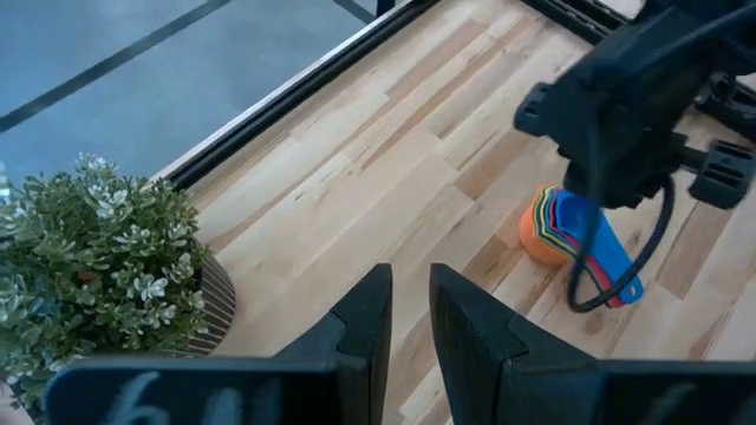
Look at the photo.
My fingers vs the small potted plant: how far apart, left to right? left by 18.2 cm
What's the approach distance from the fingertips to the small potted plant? 11.7 cm
